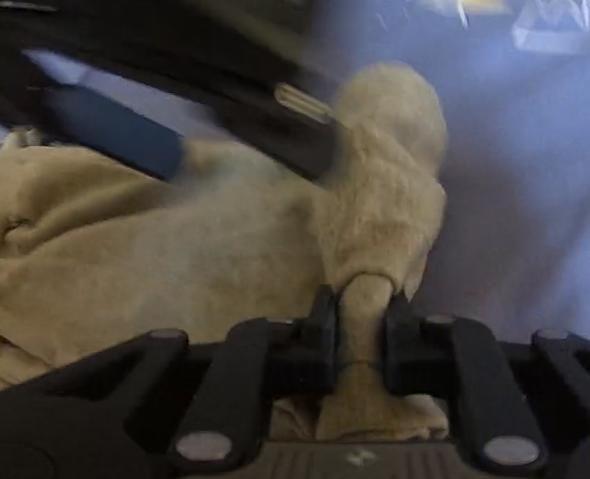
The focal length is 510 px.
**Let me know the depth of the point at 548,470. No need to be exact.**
5 cm from the camera.

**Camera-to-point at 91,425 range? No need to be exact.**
Around 6 cm.

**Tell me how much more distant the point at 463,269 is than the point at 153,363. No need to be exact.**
Around 10 cm deeper.

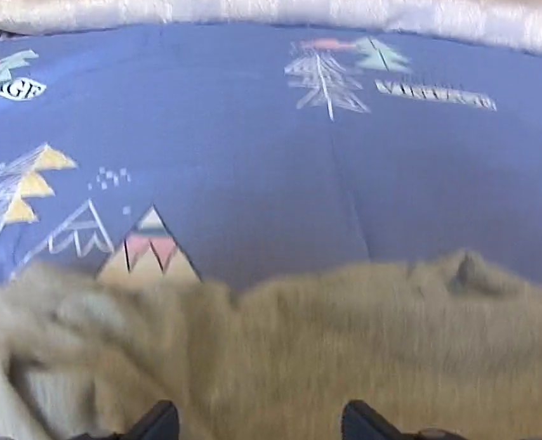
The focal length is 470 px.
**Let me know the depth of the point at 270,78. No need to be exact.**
57 cm from the camera.

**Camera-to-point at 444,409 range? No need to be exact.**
Around 20 cm.

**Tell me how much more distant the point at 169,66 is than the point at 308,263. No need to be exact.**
Around 29 cm deeper.

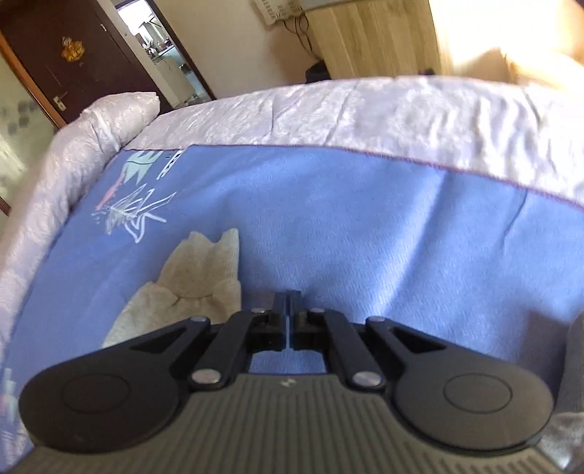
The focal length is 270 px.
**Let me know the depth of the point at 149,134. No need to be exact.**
49 cm from the camera.

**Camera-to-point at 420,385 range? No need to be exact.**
Around 5 cm.

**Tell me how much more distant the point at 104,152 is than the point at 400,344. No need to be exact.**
Around 49 cm deeper.

